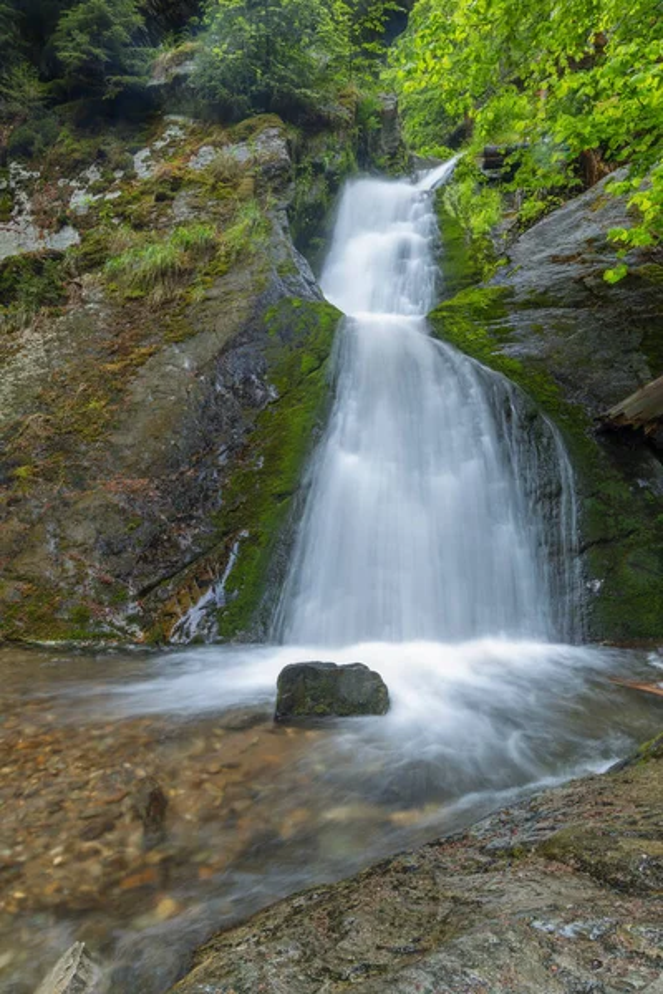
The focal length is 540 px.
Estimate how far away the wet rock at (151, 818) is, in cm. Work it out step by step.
Edge pixels: (152, 779), (145, 848)
Real size ~ 34.3 cm
Size in the image = sqrt((152 - 145)**2 + (848 - 779)**2) = 69 px
Distance from the camera = focal length * real size / size in the image = 540 * 34.3 / 69 = 268.4 cm
